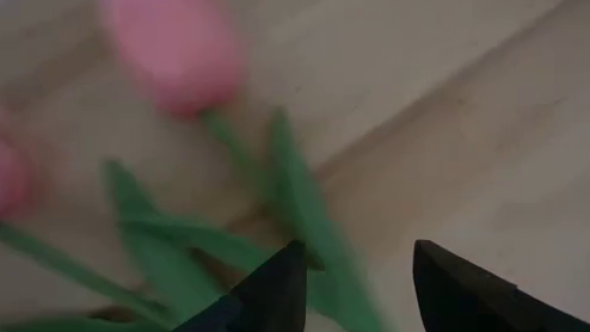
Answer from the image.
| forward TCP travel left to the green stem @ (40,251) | 0.7 inches |
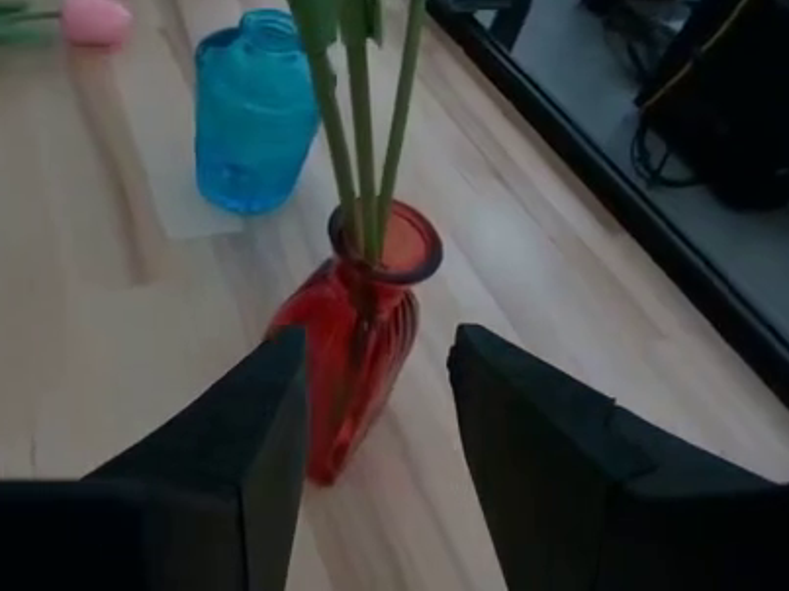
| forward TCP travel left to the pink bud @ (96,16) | 13.4 inches |
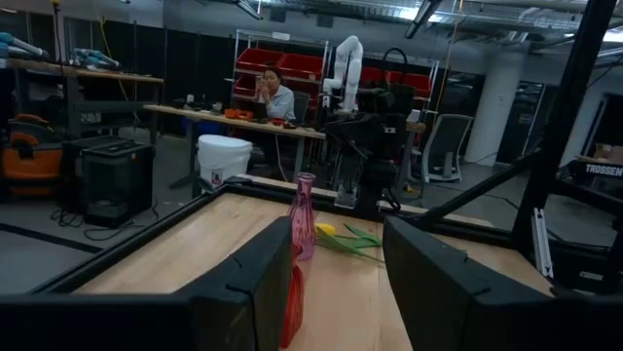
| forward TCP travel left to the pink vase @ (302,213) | 15.6 inches |
